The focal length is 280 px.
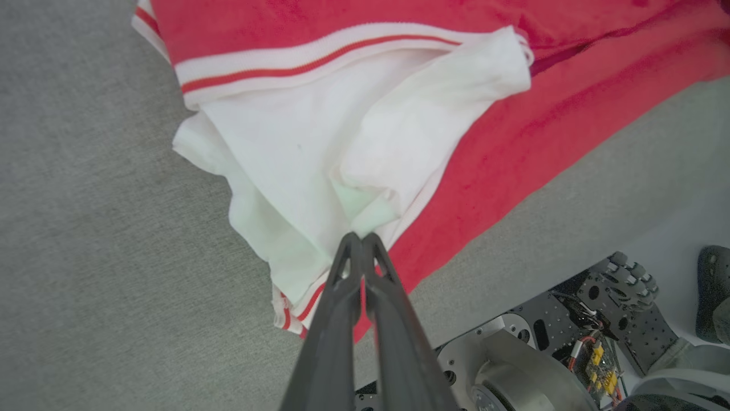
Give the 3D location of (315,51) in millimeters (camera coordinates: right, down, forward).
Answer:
(-22, -67, 128)

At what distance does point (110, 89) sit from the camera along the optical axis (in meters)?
0.125

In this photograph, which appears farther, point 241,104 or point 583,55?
point 583,55

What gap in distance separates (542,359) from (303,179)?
404mm

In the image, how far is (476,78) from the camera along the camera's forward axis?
0.132 metres

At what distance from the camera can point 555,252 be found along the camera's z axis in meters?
0.214

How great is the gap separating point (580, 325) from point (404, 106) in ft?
1.900

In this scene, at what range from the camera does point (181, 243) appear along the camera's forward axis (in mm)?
144

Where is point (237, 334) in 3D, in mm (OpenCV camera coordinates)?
(-72, 79, 159)

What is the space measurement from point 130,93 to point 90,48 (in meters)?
0.026

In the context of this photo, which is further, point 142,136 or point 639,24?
point 639,24

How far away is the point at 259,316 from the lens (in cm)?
16.1

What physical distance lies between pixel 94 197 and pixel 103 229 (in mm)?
16

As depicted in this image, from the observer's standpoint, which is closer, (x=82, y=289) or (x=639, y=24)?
(x=82, y=289)

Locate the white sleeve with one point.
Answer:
(320, 143)

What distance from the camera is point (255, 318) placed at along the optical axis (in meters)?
0.161

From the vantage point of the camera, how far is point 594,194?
21.4 cm

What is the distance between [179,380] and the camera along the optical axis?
0.154 metres
